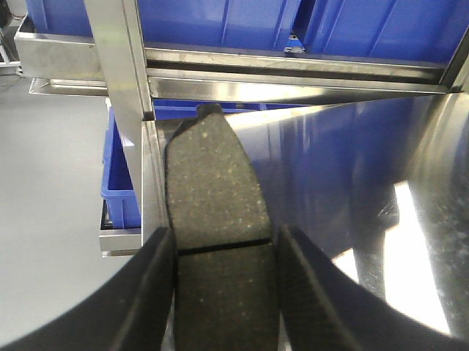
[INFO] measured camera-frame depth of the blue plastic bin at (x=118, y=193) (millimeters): 837
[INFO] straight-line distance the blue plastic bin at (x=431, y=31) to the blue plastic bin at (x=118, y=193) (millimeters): 731
